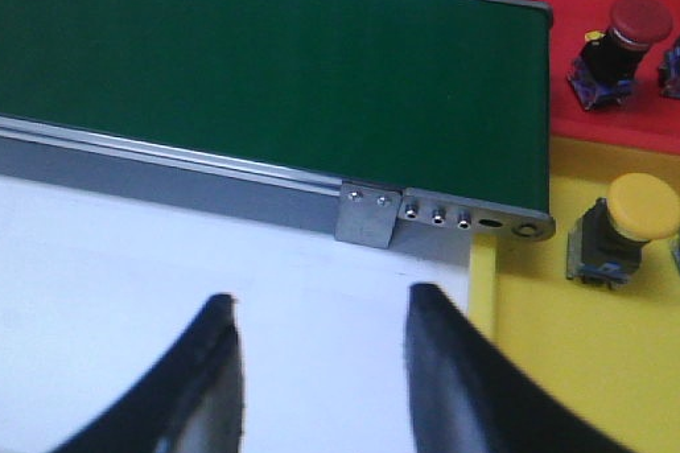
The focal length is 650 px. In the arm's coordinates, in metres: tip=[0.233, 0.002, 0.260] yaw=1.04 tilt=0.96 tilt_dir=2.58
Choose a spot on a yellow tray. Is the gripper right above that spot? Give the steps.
Yellow tray: pixel (642, 357)
Where the gripper would land: below the picture
Offset right in the picture: about 0.185 m
Offset up in the picture: about 0.077 m
Picture right, in the arm's axes = (cos(yaw), sin(yaw)) = (cos(1.04), sin(1.04)) = (0.506, 0.862)
Picture up, in the arm's axes = (-sin(yaw), cos(yaw)) = (-0.862, 0.506)
Move = offset right * picture right + offset up * picture up = 0.185 * (0.506, 0.862) + 0.077 * (-0.862, 0.506) = (0.027, 0.198) m
Target = tip + move = (0.233, 0.002) + (0.027, 0.198) = (0.260, 0.200) m
Length of the move = sqrt(0.027^2 + 0.198^2) = 0.200 m
Lined up (within 0.02 m)? 0.200 >= 0.02, so no
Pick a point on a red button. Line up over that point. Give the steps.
Red button: pixel (642, 17)
Where the gripper would land: below the picture
Offset right in the picture: about 0.203 m
Offset up in the picture: about 0.262 m
Picture right, in the arm's axes = (cos(yaw), sin(yaw)) = (cos(1.04), sin(1.04)) = (0.506, 0.862)
Picture up, in the arm's axes = (-sin(yaw), cos(yaw)) = (-0.862, 0.506)
Move = offset right * picture right + offset up * picture up = 0.203 * (0.506, 0.862) + 0.262 * (-0.862, 0.506) = (-0.123, 0.308) m
Target = tip + move = (0.233, 0.002) + (-0.123, 0.308) = (0.110, 0.310) m
Length of the move = sqrt((-0.123)^2 + 0.308^2) = 0.332 m
Lined up already (within 0.02 m)? 0.332 >= 0.02, so no
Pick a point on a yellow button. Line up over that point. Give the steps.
Yellow button: pixel (645, 208)
Where the gripper would land: below the picture
Offset right in the picture: about 0.170 m
Offset up in the picture: about 0.130 m
Picture right, in the arm's axes = (cos(yaw), sin(yaw)) = (cos(1.04), sin(1.04)) = (0.506, 0.862)
Picture up, in the arm's axes = (-sin(yaw), cos(yaw)) = (-0.862, 0.506)
Move = offset right * picture right + offset up * picture up = 0.170 * (0.506, 0.862) + 0.130 * (-0.862, 0.506) = (-0.026, 0.212) m
Target = tip + move = (0.233, 0.002) + (-0.026, 0.212) = (0.207, 0.214) m
Length of the move = sqrt((-0.026)^2 + 0.212^2) = 0.214 m
Lined up already (within 0.02 m)? 0.214 >= 0.02, so no
